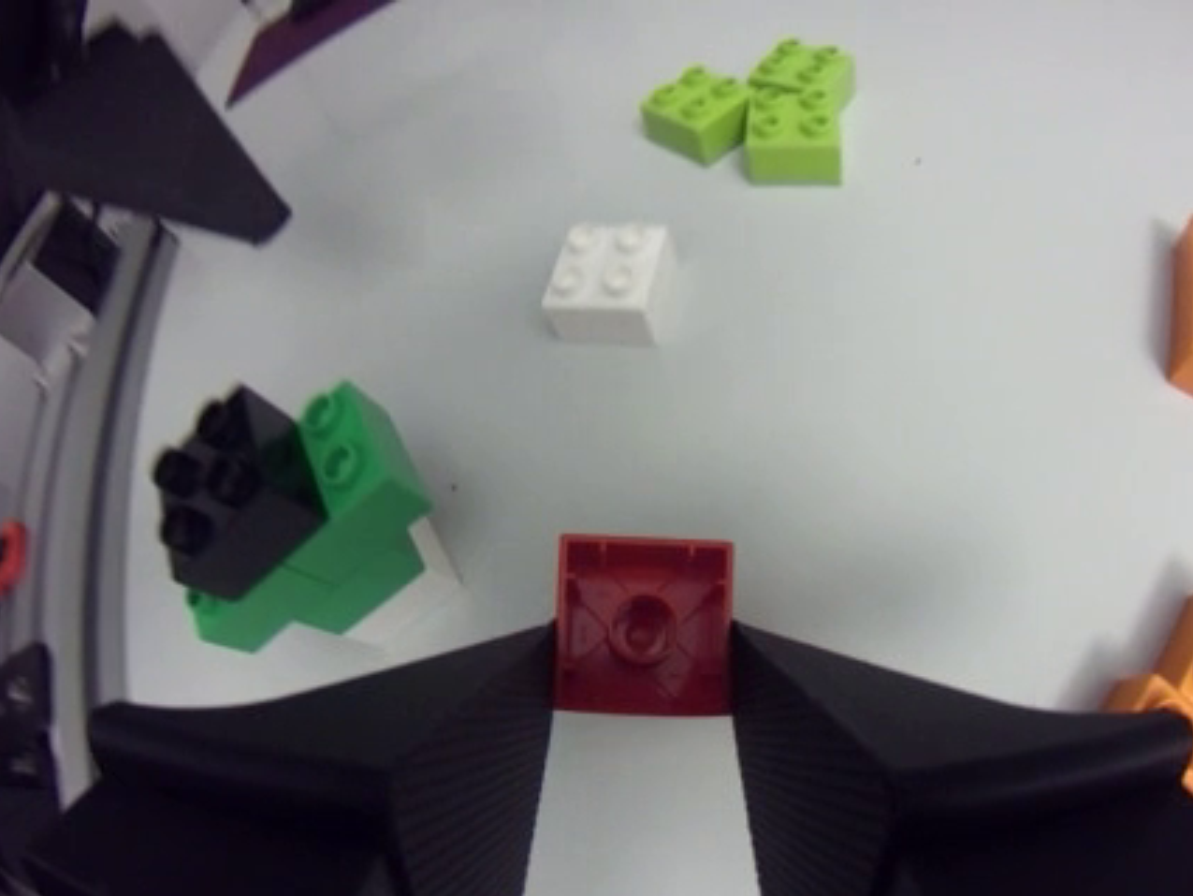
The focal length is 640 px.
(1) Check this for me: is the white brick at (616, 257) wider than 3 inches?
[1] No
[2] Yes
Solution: [1]
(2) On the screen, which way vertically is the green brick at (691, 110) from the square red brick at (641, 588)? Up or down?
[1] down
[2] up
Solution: [2]
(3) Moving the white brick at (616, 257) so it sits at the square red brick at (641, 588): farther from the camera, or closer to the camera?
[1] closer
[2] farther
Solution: [1]
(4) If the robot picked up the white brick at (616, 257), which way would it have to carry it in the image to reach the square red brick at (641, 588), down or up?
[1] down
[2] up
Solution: [1]
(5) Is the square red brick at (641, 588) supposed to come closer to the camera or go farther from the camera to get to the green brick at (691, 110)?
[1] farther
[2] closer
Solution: [1]
